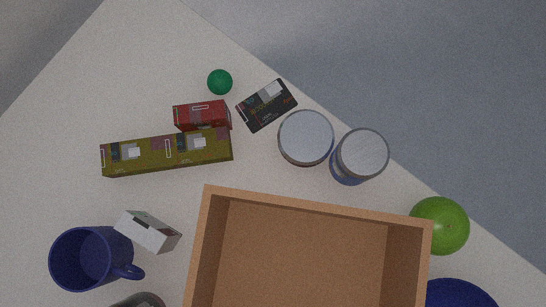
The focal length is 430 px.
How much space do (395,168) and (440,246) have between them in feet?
0.448

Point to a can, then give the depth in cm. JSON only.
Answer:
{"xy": [359, 156], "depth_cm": 54.0}

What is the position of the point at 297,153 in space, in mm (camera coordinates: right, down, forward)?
(35, 0, 631)

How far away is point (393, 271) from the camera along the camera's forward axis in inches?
22.50

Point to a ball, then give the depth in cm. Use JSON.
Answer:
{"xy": [219, 81], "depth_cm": 64.7}

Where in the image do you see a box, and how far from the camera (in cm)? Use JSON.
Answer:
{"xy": [166, 152], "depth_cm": 63.3}

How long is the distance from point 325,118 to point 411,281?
25.9cm

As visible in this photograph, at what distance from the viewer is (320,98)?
1.334 metres

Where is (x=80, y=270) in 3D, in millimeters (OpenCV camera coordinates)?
(-284, 172, 638)

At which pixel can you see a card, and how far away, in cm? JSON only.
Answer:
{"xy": [266, 105], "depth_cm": 67.8}

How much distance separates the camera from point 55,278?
56.4 centimetres

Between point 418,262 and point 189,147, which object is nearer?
point 418,262

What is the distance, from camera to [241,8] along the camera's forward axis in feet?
4.552

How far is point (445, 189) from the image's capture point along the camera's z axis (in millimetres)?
1281

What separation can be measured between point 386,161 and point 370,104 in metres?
0.820

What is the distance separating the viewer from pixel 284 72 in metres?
1.351

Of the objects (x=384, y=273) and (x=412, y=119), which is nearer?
(x=384, y=273)

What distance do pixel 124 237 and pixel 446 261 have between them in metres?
0.476

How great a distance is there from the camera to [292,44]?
1364mm

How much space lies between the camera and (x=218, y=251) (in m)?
0.613

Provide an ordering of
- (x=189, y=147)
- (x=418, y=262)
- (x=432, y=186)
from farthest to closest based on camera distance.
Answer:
(x=432, y=186)
(x=189, y=147)
(x=418, y=262)
